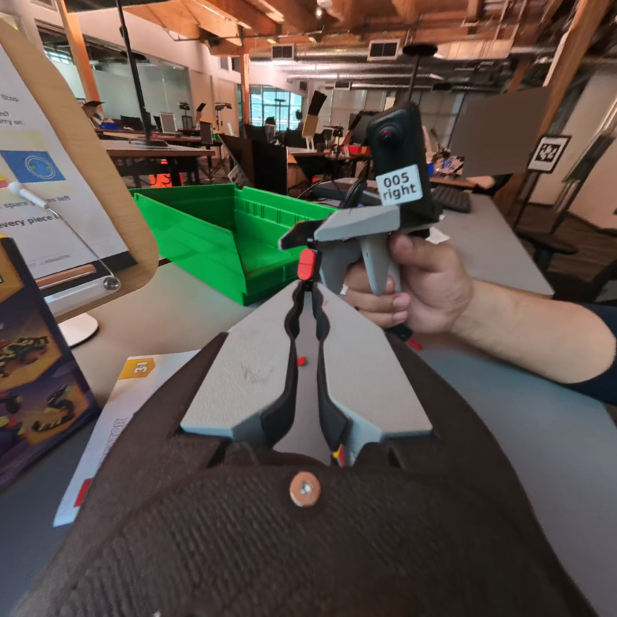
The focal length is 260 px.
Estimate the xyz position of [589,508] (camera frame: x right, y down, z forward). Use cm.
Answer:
(18.7, 13.3, 17.3)

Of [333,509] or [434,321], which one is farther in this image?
[434,321]

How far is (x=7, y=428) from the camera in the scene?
0.15 m

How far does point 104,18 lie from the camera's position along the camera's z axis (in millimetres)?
4638

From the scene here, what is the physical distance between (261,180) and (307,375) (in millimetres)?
691

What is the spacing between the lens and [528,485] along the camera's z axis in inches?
7.17

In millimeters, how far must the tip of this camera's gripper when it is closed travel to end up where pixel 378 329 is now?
65

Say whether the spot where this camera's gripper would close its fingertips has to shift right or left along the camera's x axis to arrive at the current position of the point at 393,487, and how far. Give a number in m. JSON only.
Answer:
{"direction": "right", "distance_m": 0.017}

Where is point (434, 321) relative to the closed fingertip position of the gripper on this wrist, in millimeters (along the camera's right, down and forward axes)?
(125, 28, 104)

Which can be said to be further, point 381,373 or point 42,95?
point 42,95

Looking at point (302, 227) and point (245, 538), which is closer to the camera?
point (245, 538)

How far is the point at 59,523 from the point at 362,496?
0.19m

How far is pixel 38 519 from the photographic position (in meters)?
0.14

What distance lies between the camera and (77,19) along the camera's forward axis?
14.309 feet

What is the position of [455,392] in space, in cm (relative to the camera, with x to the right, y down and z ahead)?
(4.2, 2.4, 7.3)

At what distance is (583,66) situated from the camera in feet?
14.13

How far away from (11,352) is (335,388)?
0.18 m

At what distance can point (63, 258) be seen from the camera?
215 mm

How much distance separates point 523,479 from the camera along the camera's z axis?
18.5 centimetres

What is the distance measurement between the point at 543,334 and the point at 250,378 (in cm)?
29.3

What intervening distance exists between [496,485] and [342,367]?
0.143ft

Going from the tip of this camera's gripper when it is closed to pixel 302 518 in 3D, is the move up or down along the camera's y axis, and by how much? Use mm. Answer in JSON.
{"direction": "down", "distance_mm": 52}

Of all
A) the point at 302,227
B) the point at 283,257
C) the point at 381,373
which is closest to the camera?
the point at 381,373

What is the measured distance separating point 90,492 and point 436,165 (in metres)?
3.10

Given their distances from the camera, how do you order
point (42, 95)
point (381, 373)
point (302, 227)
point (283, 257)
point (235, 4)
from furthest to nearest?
1. point (235, 4)
2. point (283, 257)
3. point (42, 95)
4. point (302, 227)
5. point (381, 373)

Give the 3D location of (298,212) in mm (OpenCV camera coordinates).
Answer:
(-18, -174, 470)

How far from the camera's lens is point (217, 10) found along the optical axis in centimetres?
475.8
